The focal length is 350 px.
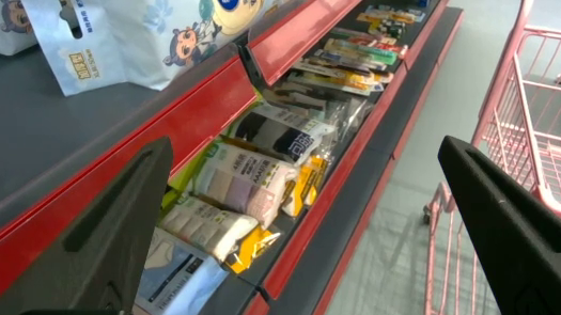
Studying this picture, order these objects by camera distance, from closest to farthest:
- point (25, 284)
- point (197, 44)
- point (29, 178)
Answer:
point (25, 284), point (29, 178), point (197, 44)

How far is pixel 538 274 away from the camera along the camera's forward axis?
0.079m

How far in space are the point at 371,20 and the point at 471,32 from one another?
143.6cm

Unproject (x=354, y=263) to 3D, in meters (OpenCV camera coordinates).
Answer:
(0.236, 0.342, 1.126)

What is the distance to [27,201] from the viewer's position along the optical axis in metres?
0.173

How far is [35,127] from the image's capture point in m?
0.215

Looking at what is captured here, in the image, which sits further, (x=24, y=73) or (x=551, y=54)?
(x=551, y=54)

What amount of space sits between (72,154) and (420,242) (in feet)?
3.926

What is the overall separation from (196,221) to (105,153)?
1.447 ft

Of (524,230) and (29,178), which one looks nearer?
(524,230)

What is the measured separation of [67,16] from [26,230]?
13.2cm

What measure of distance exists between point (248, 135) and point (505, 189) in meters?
0.633

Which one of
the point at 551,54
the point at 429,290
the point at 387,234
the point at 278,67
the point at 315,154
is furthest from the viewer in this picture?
the point at 551,54

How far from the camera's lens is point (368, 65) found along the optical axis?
1061 millimetres

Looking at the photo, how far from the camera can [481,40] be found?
2.266 m

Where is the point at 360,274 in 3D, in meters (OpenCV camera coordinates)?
(0.251, 0.372, 1.101)

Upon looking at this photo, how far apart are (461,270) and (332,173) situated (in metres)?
0.676

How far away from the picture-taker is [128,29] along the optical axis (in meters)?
0.221

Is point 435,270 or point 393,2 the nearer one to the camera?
point 435,270

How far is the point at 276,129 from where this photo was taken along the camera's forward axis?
708 mm

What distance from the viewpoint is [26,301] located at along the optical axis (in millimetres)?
67

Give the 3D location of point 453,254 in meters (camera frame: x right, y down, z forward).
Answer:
(0.569, 0.321, 1.150)

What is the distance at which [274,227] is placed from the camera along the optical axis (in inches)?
25.41
